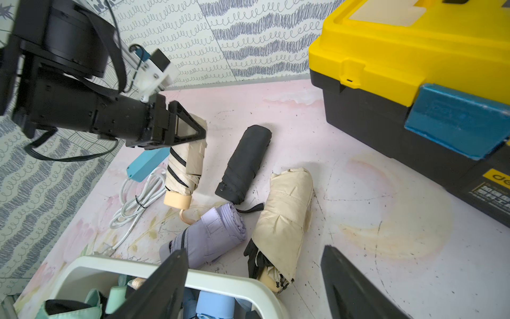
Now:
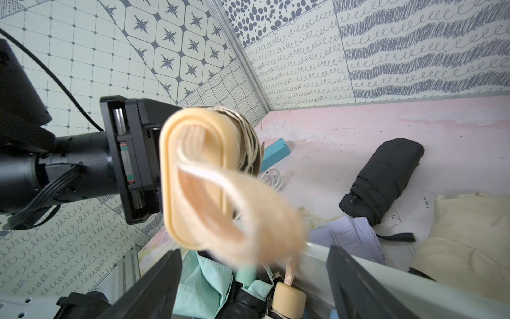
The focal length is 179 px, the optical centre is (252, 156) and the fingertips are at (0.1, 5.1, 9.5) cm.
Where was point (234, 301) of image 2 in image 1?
out of view
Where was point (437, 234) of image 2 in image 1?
[265, 208]
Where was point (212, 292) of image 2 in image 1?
out of view
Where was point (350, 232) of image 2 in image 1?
[217, 220]
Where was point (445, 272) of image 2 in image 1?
[262, 238]
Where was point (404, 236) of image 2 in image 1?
[257, 207]
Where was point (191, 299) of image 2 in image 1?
out of view
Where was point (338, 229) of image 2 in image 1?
[208, 220]
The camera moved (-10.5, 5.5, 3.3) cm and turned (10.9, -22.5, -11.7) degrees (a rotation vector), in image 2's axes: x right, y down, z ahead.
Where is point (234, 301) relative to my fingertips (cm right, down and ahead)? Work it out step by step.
Match in image 1: out of view, so can't triangulate
Estimated depth ≈ 18.9 cm
Right of the camera ≈ -1.9 cm
Down from the camera ≈ 14.4 cm
From the fingertips = (right, down, depth) - fingertips = (-1.9, 14.4, 18.9) - (0.1, 5.1, 9.5) = (-2.0, 9.3, 9.4) cm
Is that point where the fingertips would close? no
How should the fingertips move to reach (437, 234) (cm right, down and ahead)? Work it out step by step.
Match in image 1: (265, 208)
Lens distortion: small
Corrected for the turn = (265, 208) rotated by (-10.9, 22.5, 11.7) degrees = (328, 266)
Shift in x = 328 - 437 = -109 px
Pixels from centre = 328 - 252 = 76 px
Depth = (focal length * move right - pixels from centre * move ahead) / shift = (179 * (-10.5) - 76 * 3.3) / (-109) = (-1879.5 - 250.8) / (-109) = -2130.3 / (-109) = 19.5 cm
Right of the camera ≈ 20.3 cm
Down from the camera ≈ 8.1 cm
From the fingertips = (right, down, depth) - fingertips = (20.3, 8.1, 19.5) - (0.1, 5.1, 9.5) = (20.2, 3.0, 10.0) cm
Is that point where the fingertips would close? no
